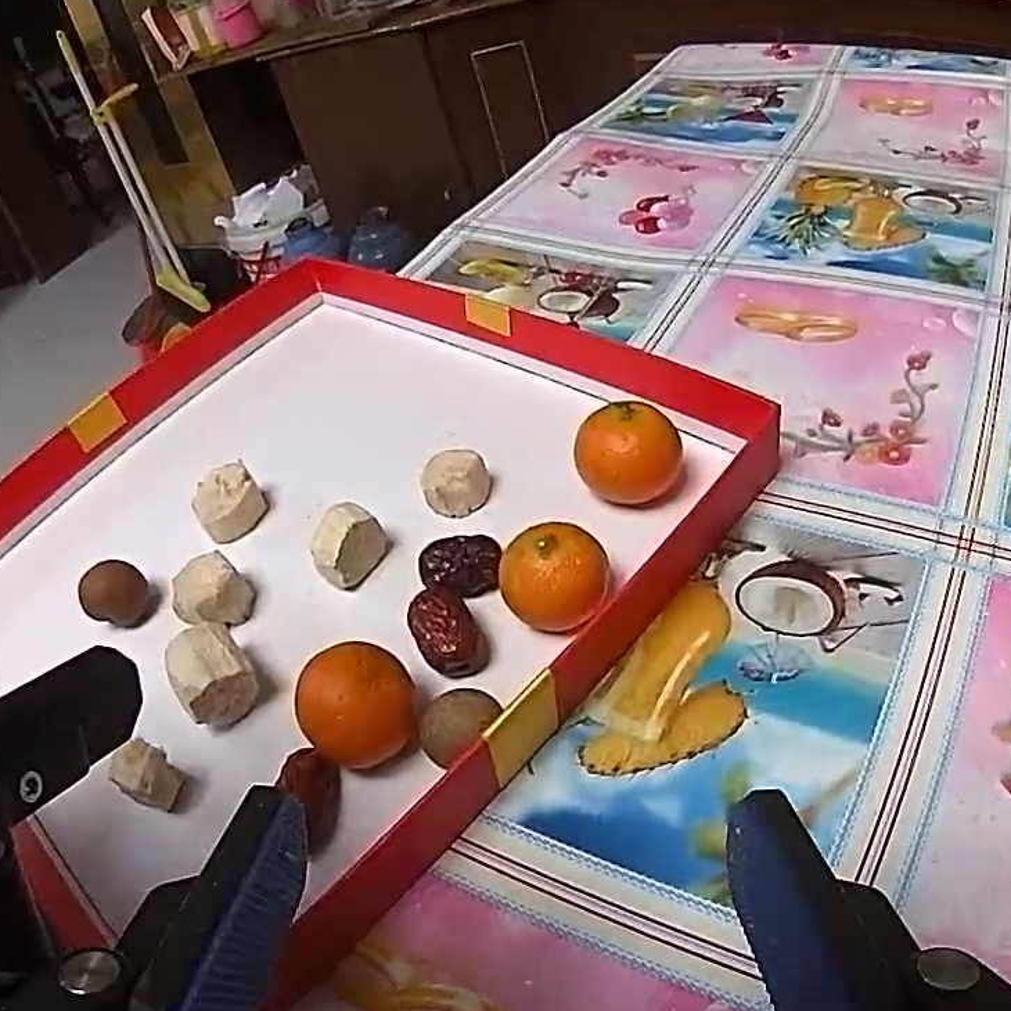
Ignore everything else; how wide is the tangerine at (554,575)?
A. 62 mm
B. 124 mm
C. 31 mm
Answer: C. 31 mm
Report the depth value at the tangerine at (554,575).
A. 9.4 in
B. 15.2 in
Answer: A. 9.4 in
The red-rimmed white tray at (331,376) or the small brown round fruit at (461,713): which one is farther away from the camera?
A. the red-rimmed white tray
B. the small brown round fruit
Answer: A. the red-rimmed white tray
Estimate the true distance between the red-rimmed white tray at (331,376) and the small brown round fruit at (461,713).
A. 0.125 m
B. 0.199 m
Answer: B. 0.199 m
